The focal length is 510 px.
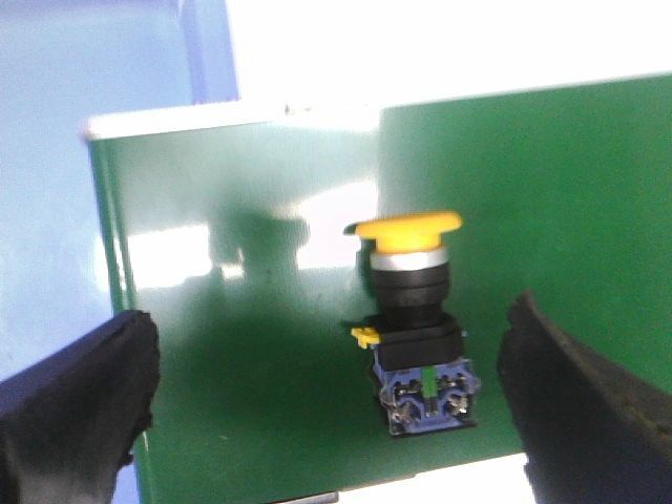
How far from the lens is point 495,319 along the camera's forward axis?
0.709 ft

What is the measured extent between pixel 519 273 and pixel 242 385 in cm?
12.3

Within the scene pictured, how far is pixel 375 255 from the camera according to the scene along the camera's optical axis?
19.2 centimetres

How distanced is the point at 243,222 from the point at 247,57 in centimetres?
10.1

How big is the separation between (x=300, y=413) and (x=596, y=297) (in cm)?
13.3

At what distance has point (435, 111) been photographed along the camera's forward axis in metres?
0.213

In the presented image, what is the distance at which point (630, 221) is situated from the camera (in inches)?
8.72

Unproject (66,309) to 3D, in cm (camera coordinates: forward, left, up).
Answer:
(25.9, 13.5, -4.0)

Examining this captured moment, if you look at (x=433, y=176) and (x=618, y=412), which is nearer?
(x=618, y=412)

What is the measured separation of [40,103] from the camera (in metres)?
0.256

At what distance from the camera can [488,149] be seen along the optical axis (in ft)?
0.706

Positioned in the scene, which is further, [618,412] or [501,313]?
[501,313]

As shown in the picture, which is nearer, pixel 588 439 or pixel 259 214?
pixel 588 439

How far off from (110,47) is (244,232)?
0.129 m

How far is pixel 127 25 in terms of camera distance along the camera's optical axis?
257 mm

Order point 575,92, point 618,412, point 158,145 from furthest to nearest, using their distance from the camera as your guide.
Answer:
point 575,92 → point 158,145 → point 618,412

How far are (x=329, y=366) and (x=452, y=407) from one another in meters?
0.052

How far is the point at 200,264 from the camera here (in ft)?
0.665

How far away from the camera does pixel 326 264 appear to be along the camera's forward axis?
208 mm

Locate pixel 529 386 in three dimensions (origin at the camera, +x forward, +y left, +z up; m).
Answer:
(0.097, -0.036, -0.030)

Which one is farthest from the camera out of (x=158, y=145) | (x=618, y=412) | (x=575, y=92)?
(x=575, y=92)

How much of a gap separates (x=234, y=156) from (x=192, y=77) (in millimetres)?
80

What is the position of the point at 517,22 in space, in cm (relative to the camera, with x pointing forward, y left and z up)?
(27.6, -9.6, 11.0)
